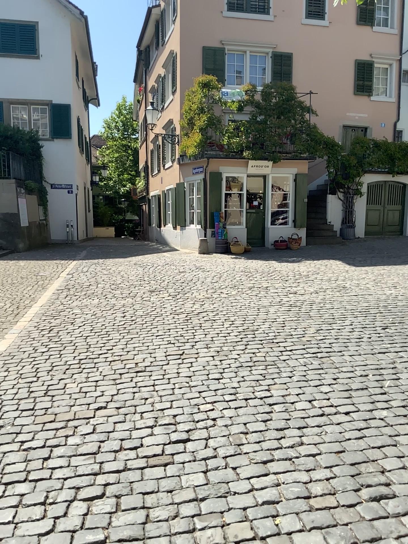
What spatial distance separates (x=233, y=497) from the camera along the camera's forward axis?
2.44 meters

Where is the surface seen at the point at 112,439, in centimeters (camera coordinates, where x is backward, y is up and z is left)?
(-309, -116, 63)

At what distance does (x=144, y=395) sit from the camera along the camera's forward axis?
3826mm

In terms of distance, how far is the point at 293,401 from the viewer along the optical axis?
3559 mm

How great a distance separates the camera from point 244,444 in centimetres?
296

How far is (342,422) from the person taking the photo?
3.20m

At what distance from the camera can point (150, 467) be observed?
2.74m

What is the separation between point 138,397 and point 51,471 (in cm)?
115

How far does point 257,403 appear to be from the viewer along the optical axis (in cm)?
354

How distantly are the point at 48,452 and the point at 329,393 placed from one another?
2.15m

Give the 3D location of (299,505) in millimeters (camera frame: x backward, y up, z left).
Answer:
(-2350, -1220, -491)

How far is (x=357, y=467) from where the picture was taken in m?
2.67

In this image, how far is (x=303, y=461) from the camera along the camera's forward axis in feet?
9.02

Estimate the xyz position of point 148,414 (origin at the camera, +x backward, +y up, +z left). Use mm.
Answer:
(-3465, -1101, 429)
